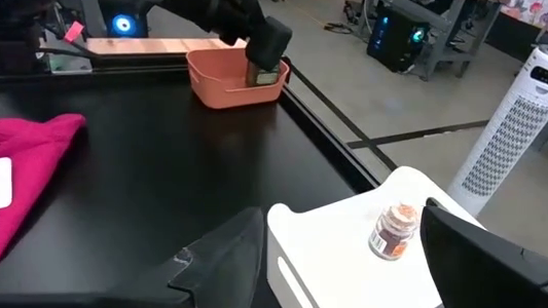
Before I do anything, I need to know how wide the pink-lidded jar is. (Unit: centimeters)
3.7 cm.
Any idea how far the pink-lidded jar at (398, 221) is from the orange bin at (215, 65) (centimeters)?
42.3 cm.
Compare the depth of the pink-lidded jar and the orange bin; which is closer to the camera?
The pink-lidded jar.
